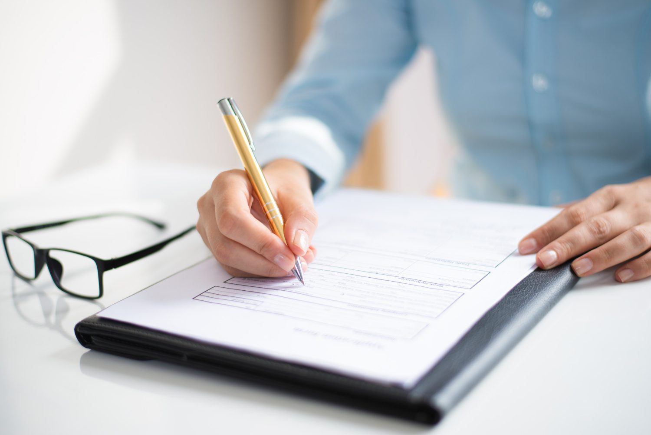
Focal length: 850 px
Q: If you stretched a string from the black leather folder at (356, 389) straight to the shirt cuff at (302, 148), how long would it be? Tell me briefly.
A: Just about 357 millimeters.
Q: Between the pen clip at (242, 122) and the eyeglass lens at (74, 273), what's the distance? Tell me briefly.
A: 184 millimeters
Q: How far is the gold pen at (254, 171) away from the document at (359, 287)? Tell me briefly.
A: About 117 millimeters apart.
